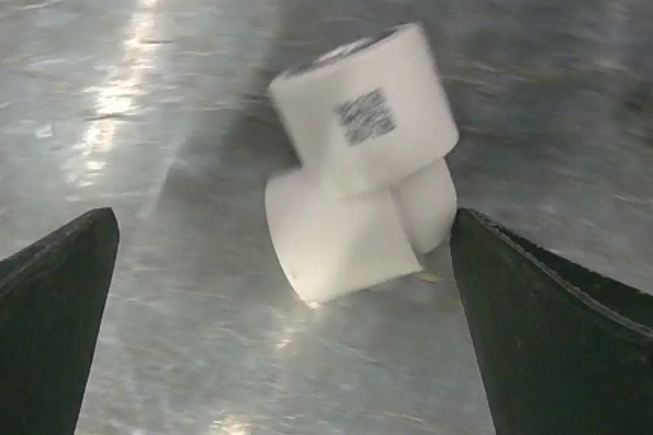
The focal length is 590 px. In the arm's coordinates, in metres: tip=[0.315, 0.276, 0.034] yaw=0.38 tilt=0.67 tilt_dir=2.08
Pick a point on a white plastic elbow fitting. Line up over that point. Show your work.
White plastic elbow fitting: at (362, 163)
Going straight down, the gripper lands at: (282, 224)
Gap right in the picture: about 0.019 m
Gap up in the picture: about 0.020 m
Picture right, in the arm's axes = (cos(yaw), sin(yaw)) = (cos(0.38), sin(0.38)) = (0.929, 0.371)
Picture up, in the arm's axes = (-sin(yaw), cos(yaw)) = (-0.371, 0.929)
Move = gap right * picture right + gap up * picture up = 0.019 * (0.929, 0.371) + 0.020 * (-0.371, 0.929) = (0.010, 0.026) m
New position = tip + move = (0.315, 0.276) + (0.010, 0.026) = (0.325, 0.302) m
Distance to move = sqrt(0.010^2 + 0.026^2) = 0.028 m
Lined up to begin with (within 0.02 m)? 0.028 >= 0.02, so no
